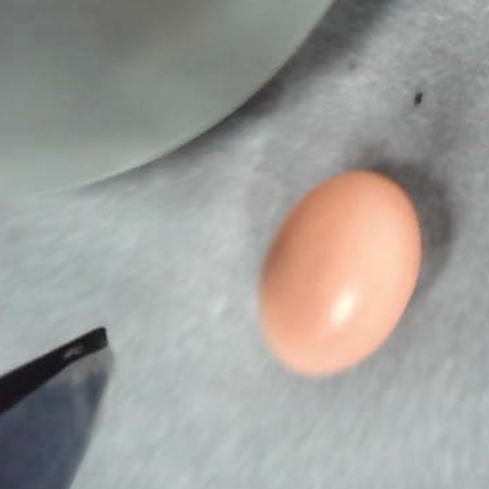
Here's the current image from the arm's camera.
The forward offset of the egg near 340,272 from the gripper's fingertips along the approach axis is 0.03 m.
